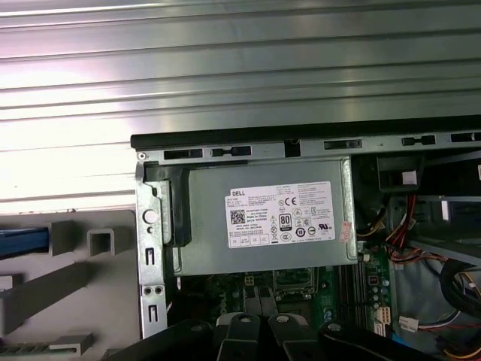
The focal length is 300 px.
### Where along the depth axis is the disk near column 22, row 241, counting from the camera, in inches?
11.4 inches, roughly.

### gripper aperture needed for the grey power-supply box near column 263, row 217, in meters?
Best guess: 0.077 meters.

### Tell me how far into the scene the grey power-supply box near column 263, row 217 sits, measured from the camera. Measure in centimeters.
The grey power-supply box near column 263, row 217 sits about 21.5 centimeters away.

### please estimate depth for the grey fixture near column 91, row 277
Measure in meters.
Close to 0.363 meters.

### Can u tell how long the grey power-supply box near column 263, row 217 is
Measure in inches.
Roughly 4.6 inches at its longest.

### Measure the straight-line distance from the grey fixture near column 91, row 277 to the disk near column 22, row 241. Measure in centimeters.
Estimated: 9.8 centimeters.

